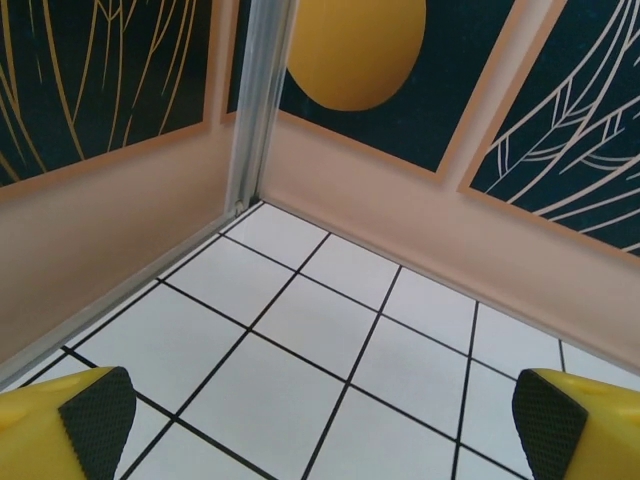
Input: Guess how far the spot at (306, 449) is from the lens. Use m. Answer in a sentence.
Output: In camera coordinates, the spot at (306, 449) has a depth of 0.29 meters.
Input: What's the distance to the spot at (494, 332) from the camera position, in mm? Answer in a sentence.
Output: Relative to the camera, the spot at (494, 332) sits at a depth of 439 millimeters.
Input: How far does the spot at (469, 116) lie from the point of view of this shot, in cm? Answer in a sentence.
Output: The range from the camera to the spot at (469, 116) is 43 centimeters.
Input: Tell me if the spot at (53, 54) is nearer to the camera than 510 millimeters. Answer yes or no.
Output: yes
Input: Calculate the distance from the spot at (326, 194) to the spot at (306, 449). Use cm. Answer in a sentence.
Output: The direct distance between the spot at (326, 194) and the spot at (306, 449) works out to 34 centimeters.
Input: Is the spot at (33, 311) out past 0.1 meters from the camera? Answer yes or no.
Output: yes
